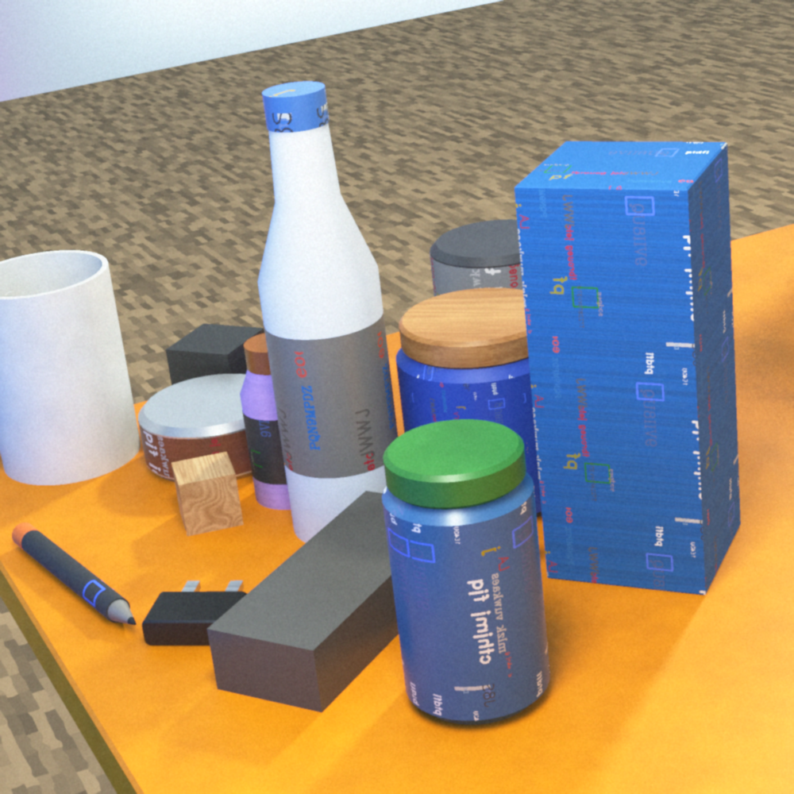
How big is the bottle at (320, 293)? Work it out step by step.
Actual span: about 21.1 cm
Opposite edges: (290, 82), (350, 504)
Span in pixels = sqrt((350 - 290)^2 + (504 - 82)^2) = 426 px
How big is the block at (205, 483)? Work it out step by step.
Actual span: about 4.1 cm
Opposite edges: (200, 456), (215, 530)
Span in pixels = sqrt((215 - 200)^2 + (530 - 456)^2) = 76 px
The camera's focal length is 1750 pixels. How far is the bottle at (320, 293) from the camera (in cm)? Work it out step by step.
Depth = focal length * actual span / span in pixels = 1750 * 21.1 / 426 = 86.7 cm
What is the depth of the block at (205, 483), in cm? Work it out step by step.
Depth = focal length * actual span / span in pixels = 1750 * 4.1 / 76 = 94.4 cm
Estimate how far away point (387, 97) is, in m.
4.840
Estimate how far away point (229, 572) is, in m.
0.883
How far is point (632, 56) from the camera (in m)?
4.973
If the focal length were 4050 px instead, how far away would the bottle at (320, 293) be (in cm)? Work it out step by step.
Depth = focal length * actual span / span in pixels = 4050 * 21.1 / 426 = 200.6 cm
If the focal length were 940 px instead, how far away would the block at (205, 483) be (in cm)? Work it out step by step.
Depth = focal length * actual span / span in pixels = 940 * 4.1 / 76 = 50.7 cm
